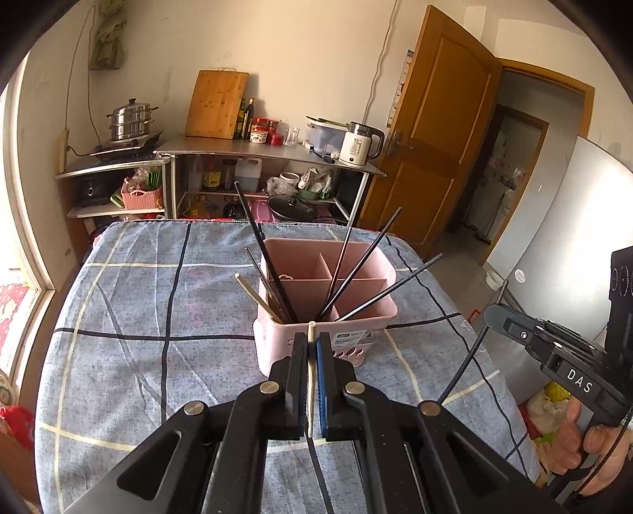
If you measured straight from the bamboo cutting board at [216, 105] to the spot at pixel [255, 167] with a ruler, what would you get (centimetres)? 48.6cm
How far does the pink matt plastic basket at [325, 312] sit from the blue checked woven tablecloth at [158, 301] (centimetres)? 25.4cm
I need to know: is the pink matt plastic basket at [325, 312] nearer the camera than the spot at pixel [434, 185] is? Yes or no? yes
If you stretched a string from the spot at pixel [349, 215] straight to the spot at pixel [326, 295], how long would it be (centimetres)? 124.4cm
